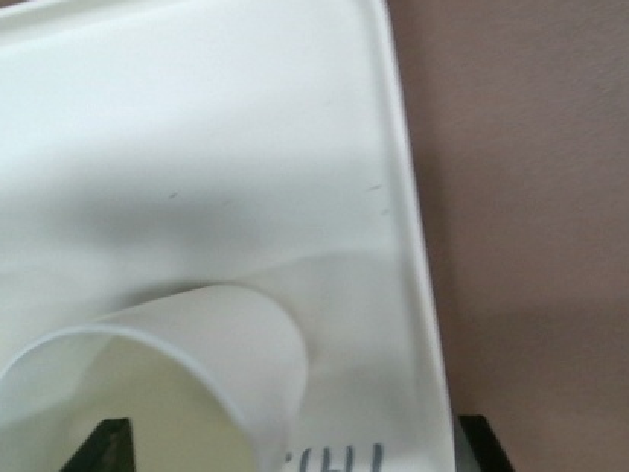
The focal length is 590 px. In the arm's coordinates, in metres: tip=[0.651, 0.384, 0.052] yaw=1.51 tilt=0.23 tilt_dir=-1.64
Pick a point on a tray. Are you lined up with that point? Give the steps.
Tray: pixel (181, 125)
Going straight down, the gripper lands at: (293, 430)
Offset right in the image ≈ -0.053 m
Offset up in the image ≈ 0.086 m
Image right, in the arm's axes = (cos(yaw), sin(yaw)) = (cos(1.51), sin(1.51)) = (0.061, 0.998)
Image up, in the arm's axes = (-sin(yaw), cos(yaw)) = (-0.998, 0.061)
Move = offset right × image right + offset up × image up = -0.053 × (0.061, 0.998) + 0.086 × (-0.998, 0.061) = (-0.089, -0.048) m
Target = tip + move = (0.651, 0.384) + (-0.089, -0.048) = (0.562, 0.336) m
Length of the move = √((-0.089)² + (-0.048)²) = 0.101 m
Lined up (within 0.02 m)? 0.101 ≥ 0.02, so no
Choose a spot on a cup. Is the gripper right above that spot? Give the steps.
Cup: pixel (204, 366)
Going straight down, the gripper lands at: (293, 430)
Offset right in the image ≈ -0.014 m
Offset up in the image ≈ 0.027 m
Image right, in the arm's axes = (cos(yaw), sin(yaw)) = (cos(1.51), sin(1.51)) = (0.061, 0.998)
Image up, in the arm's axes = (-sin(yaw), cos(yaw)) = (-0.998, 0.061)
Move = offset right × image right + offset up × image up = -0.014 × (0.061, 0.998) + 0.027 × (-0.998, 0.061) = (-0.028, -0.012) m
Target = tip + move = (0.651, 0.384) + (-0.028, -0.012) = (0.623, 0.372) m
Length of the move = √((-0.028)² + (-0.012)²) = 0.030 m
Lined up (within 0.02 m)? 0.030 ≥ 0.02, so no
